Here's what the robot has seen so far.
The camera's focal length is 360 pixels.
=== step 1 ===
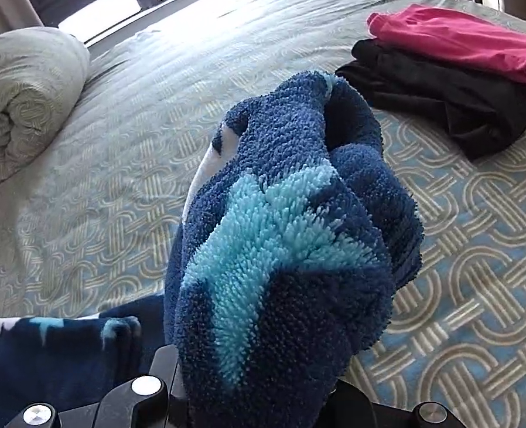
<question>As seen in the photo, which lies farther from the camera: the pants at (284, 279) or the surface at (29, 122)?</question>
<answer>The surface at (29, 122).</answer>
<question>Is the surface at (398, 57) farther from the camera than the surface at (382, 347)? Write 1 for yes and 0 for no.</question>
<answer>1</answer>
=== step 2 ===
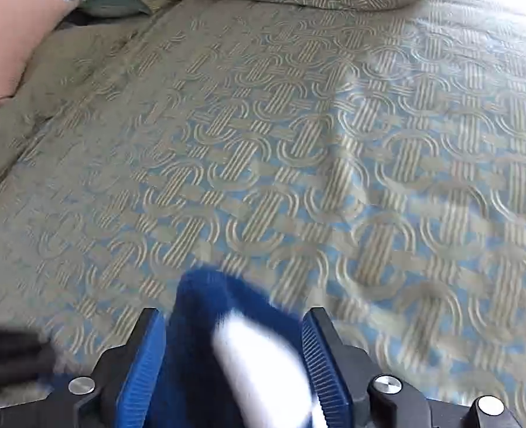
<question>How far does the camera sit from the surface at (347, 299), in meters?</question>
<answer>~0.290 metres.</answer>
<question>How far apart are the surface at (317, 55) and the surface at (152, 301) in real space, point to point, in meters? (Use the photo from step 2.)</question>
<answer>~0.406 metres.</answer>
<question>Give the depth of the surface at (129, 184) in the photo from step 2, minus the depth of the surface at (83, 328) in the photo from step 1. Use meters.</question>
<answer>0.168 metres.</answer>
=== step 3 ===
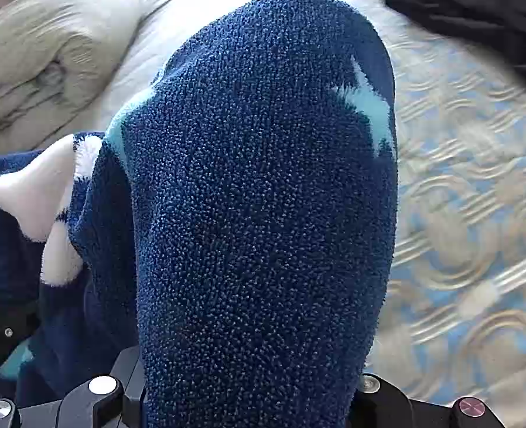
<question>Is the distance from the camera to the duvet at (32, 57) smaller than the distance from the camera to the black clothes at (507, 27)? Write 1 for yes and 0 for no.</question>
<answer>0</answer>
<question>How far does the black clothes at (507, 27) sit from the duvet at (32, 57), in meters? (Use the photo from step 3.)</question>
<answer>~0.893 metres.</answer>
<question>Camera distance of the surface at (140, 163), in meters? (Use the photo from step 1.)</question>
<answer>~0.534 metres.</answer>
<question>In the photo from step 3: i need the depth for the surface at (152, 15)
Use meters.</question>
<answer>~0.973 metres.</answer>
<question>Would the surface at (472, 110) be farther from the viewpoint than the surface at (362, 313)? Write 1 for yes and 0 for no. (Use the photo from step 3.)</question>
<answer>1</answer>
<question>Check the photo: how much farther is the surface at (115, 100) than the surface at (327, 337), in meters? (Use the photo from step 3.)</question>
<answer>~0.620 metres.</answer>
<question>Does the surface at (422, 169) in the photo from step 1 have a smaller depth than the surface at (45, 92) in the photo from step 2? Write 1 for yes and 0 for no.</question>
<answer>1</answer>
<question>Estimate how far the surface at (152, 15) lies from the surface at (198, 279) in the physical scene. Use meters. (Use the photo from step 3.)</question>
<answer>~1.153 metres.</answer>
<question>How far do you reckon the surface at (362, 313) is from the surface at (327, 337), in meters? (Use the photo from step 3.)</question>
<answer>~0.009 metres.</answer>
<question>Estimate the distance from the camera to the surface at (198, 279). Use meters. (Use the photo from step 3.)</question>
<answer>~0.067 metres.</answer>
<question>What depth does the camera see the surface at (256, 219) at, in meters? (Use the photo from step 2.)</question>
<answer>~0.363 metres.</answer>
